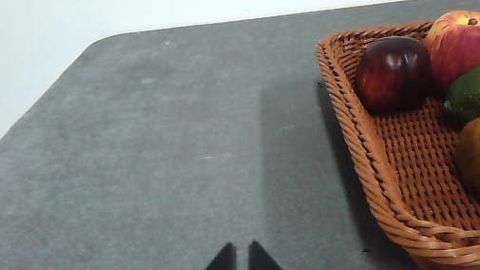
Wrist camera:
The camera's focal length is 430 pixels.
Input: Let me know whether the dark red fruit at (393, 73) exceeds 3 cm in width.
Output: Yep
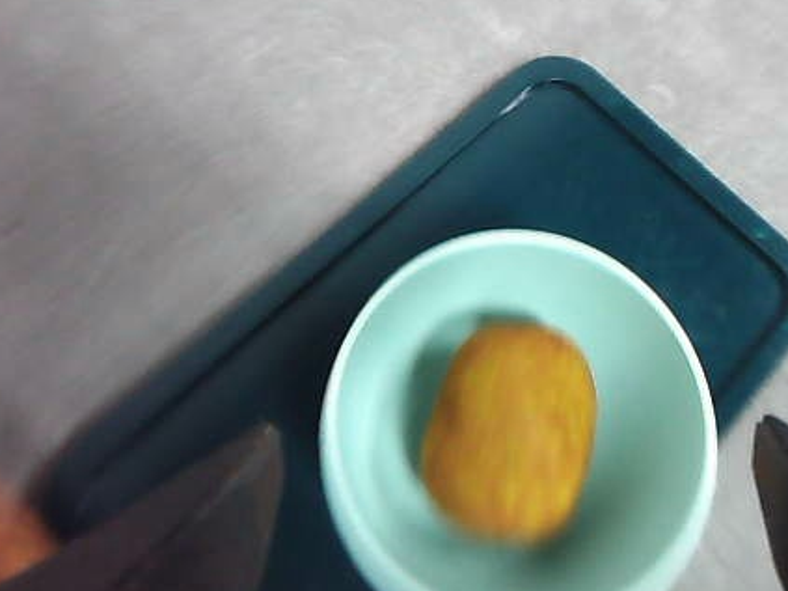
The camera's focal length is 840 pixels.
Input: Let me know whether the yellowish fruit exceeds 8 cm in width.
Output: Nope
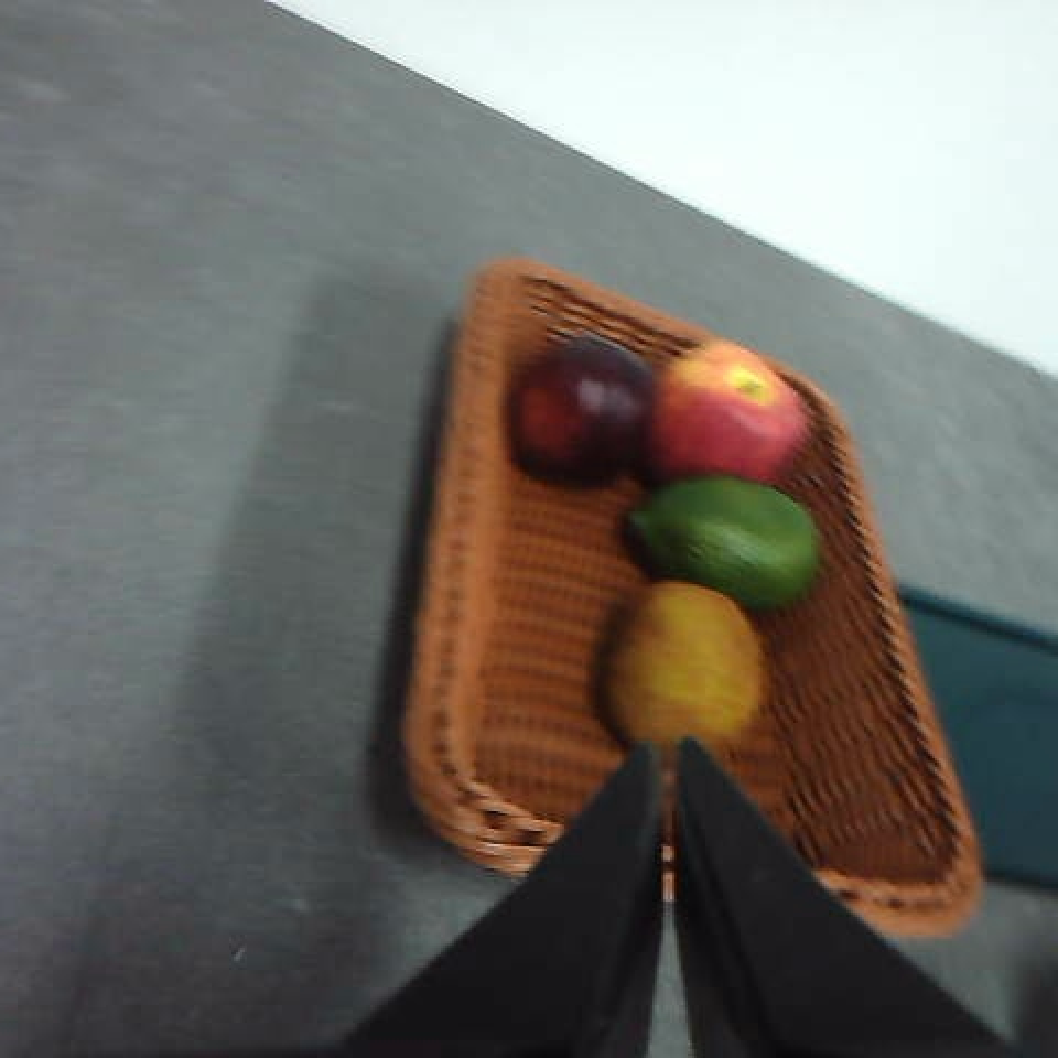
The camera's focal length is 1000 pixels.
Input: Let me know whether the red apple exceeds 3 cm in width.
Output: Yep
